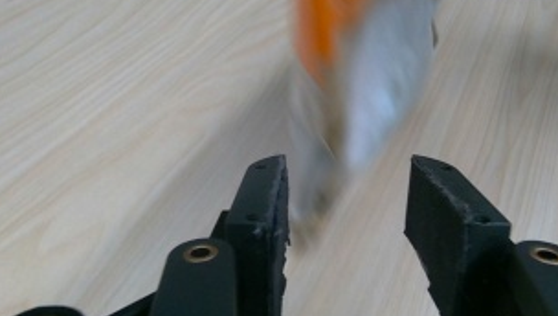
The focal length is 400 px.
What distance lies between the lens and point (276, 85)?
26.0 centimetres

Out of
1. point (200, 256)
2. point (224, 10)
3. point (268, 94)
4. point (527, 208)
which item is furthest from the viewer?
point (224, 10)

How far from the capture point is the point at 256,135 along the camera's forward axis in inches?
9.18

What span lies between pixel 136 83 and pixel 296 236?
142 mm

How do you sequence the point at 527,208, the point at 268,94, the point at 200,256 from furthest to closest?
1. the point at 268,94
2. the point at 527,208
3. the point at 200,256

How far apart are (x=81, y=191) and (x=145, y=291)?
0.211ft

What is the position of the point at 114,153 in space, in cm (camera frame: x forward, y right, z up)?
(22.2, -8.7, 0.2)

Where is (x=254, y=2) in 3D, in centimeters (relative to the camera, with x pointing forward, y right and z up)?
(31.8, -1.9, 12.2)

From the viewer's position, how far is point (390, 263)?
0.186 meters

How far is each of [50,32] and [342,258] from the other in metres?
0.246

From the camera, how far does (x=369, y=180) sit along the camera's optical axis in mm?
215

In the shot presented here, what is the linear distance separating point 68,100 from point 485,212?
239mm

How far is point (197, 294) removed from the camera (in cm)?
6.1

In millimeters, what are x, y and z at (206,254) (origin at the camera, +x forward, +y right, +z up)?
(73, -13, -17)

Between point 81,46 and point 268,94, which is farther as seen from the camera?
point 81,46

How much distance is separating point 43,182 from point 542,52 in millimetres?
350

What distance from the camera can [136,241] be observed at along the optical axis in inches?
7.50

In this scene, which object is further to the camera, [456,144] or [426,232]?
[456,144]

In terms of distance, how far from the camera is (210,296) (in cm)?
6.0

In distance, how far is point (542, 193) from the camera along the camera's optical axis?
0.699 ft

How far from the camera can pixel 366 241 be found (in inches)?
7.59

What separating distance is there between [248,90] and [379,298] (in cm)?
14.8

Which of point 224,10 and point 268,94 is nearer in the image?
point 268,94
